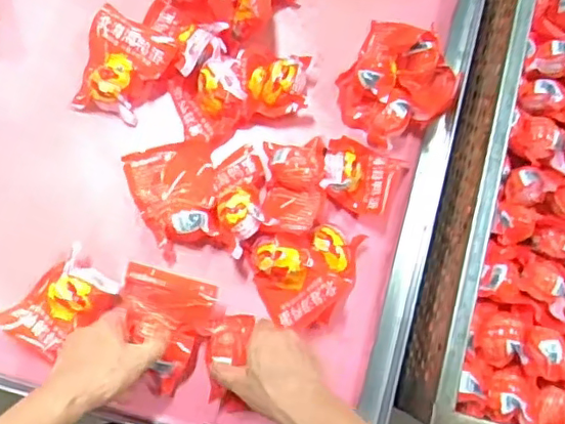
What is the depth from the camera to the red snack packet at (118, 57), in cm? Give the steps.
Opposite edges: (115, 8), (75, 109)
Physical size parallel to the image plane ~ 12.2 cm
Size in the image = sqrt((115 - 75)**2 + (109 - 8)**2) = 109 px
Focal length ~ 600 px
Distance from the camera = focal length * physical size / size in the image = 600 * 12.2 / 109 = 67.2 cm
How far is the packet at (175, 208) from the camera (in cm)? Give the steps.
Opposite edges: (147, 149), (174, 262)
Physical size parallel to the image plane ~ 12.7 cm
Size in the image = sqrt((174 - 147)**2 + (262 - 149)**2) = 116 px
Distance from the camera = focal length * physical size / size in the image = 600 * 12.7 / 116 = 65.7 cm
